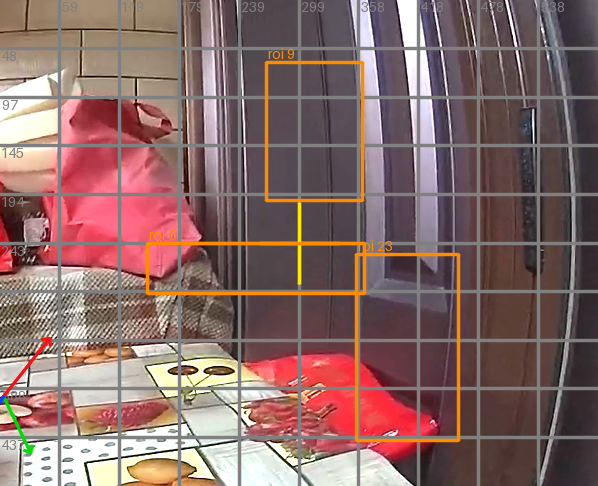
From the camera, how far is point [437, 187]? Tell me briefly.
That's 0.733 m.
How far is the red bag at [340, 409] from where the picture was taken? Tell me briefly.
Roughly 0.766 m.
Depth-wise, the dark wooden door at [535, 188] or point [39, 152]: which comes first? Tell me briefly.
The dark wooden door at [535, 188] is nearer the lens.
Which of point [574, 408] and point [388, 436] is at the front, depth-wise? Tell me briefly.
Point [574, 408], it seems.
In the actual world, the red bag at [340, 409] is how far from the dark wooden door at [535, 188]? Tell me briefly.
Looks like 0.493 m.
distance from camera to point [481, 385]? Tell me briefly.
Somewhere near 0.462 m.
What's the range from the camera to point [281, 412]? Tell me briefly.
It's 0.497 m away.
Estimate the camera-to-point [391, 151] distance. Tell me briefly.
0.829 m, roughly.
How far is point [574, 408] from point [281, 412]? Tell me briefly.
Straight line: 0.297 m.
